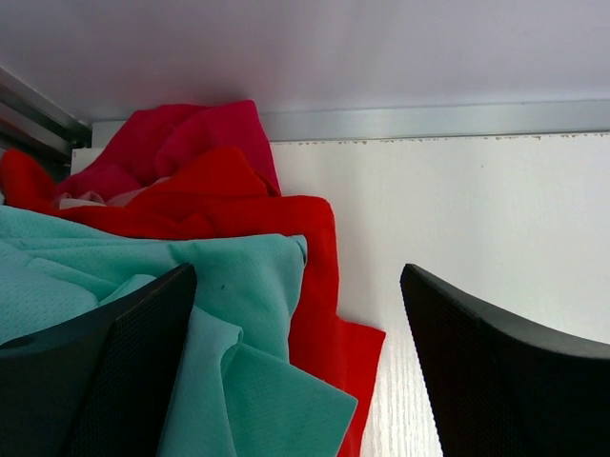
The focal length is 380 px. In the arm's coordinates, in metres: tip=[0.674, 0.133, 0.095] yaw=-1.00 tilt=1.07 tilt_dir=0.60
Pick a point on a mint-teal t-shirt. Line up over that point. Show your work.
Mint-teal t-shirt: pixel (239, 287)
Where the gripper would land: (297, 276)
Error right in the picture ≈ -0.020 m
Error up in the picture ≈ -0.005 m
Picture right, in the arm's axes = (cos(yaw), sin(yaw)) = (cos(-1.00), sin(-1.00)) = (0.540, -0.841)
Picture up, in the arm's axes = (-sin(yaw), cos(yaw)) = (0.841, 0.540)
Move = error right · picture right + error up · picture up = -0.020 · (0.540, -0.841) + (-0.005) · (0.841, 0.540) = (-0.015, 0.014) m
Goal = tip + move = (0.674, 0.133) + (-0.015, 0.014) = (0.659, 0.147) m
Distance to move = √((-0.015)² + 0.014²) = 0.021 m
Already lined up (within 0.02 m)? 0.021 ≥ 0.02, so no
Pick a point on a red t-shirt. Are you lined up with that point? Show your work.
Red t-shirt: pixel (224, 195)
Where the gripper would land: (297, 276)
Error right in the picture ≈ -0.032 m
Error up in the picture ≈ 0.035 m
Picture right, in the arm's axes = (cos(yaw), sin(yaw)) = (cos(-1.00), sin(-1.00)) = (0.540, -0.841)
Picture up, in the arm's axes = (-sin(yaw), cos(yaw)) = (0.841, 0.540)
Move = error right · picture right + error up · picture up = -0.032 · (0.540, -0.841) + 0.035 · (0.841, 0.540) = (0.012, 0.046) m
Goal = tip + move = (0.674, 0.133) + (0.012, 0.046) = (0.686, 0.179) m
Distance to move = √(0.012² + 0.046²) = 0.048 m
Lined up (within 0.02 m)? 0.048 ≥ 0.02, so no
